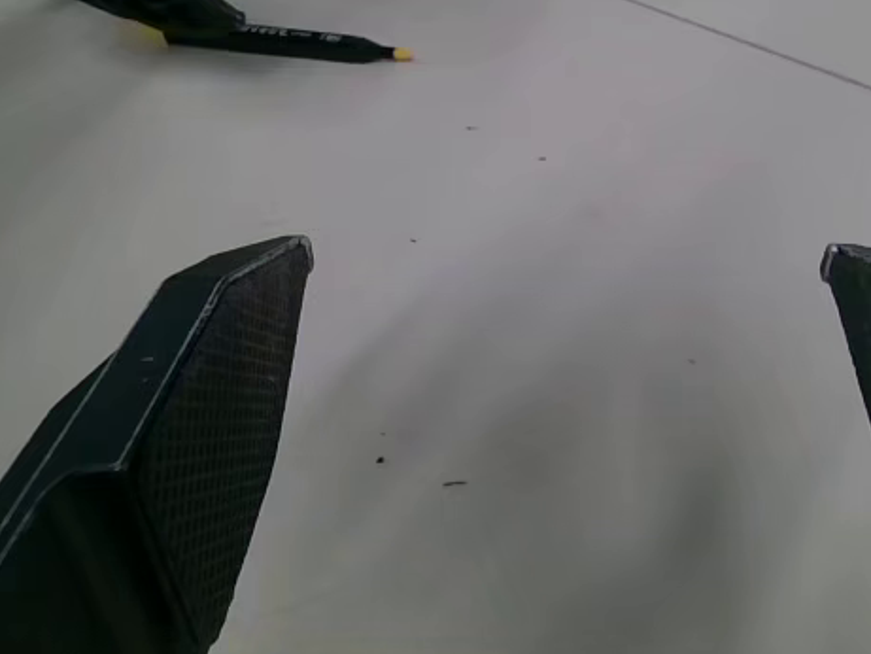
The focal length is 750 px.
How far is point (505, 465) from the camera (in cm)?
18.6
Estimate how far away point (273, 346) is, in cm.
8.8
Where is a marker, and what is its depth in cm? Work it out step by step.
Location: (254, 38)
Edge pixels: (199, 34), (412, 54)
Size in pixels = sqrt((412 - 199)^2 + (54 - 34)^2) = 214 px
True size ≈ 8.3 cm
Depth = focal length * true size / size in pixels = 750 * 8.3 / 214 = 29.1 cm
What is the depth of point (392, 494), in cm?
18.1
